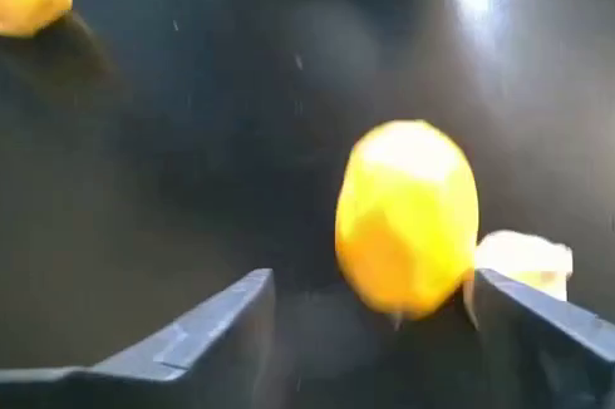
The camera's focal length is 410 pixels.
Width-wise, the lemon comes in at 1.8 inches.
Along the camera's viewing axis, the garlic bulb is 5.3 inches out.
The lemon has a depth from the camera of 4.5 inches.
